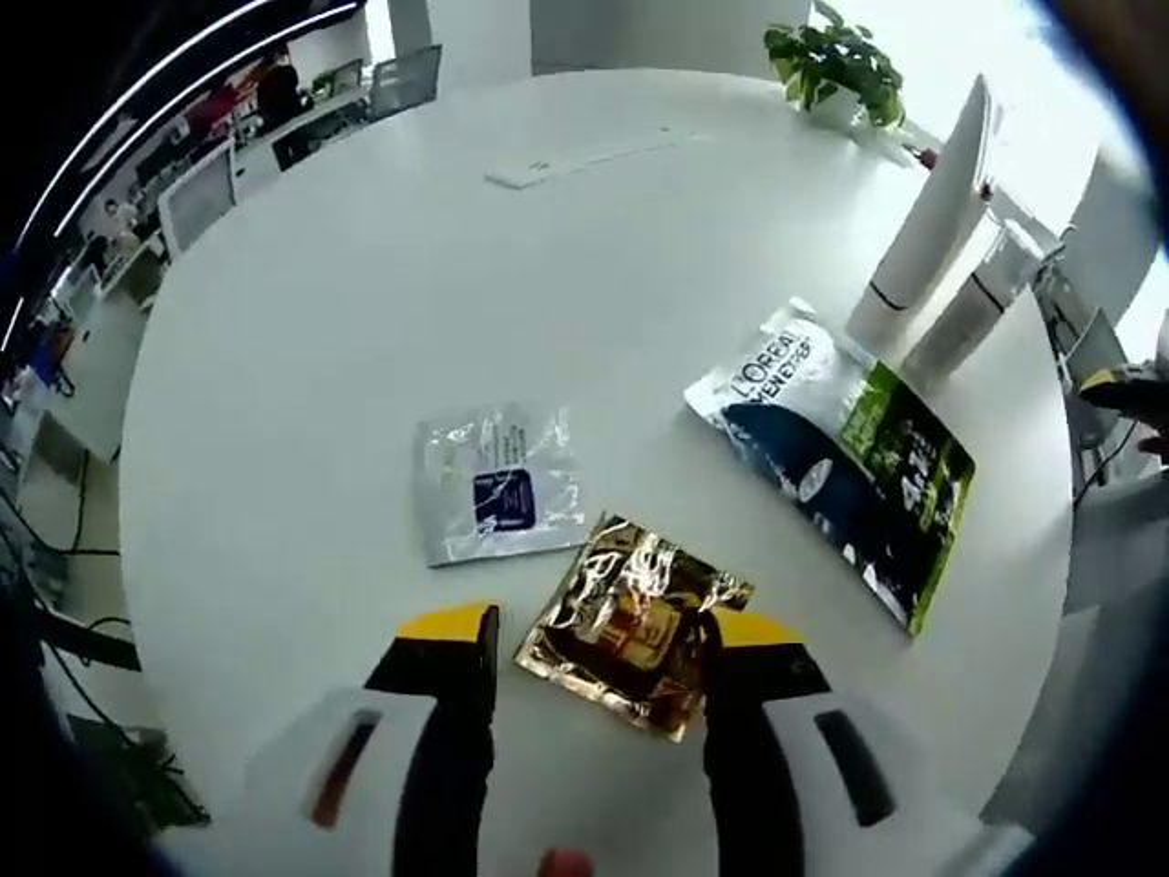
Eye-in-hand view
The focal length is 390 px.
What width must the gripper clear to close on the blue label (centimeters)?
2 cm
What is the Euclidean distance between the blue label at column 497, row 486 and the round white table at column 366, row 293 (centimeters)?
16 cm
Work out which of the flat white bar and the gold foil sachet is closer to the camera.
The gold foil sachet
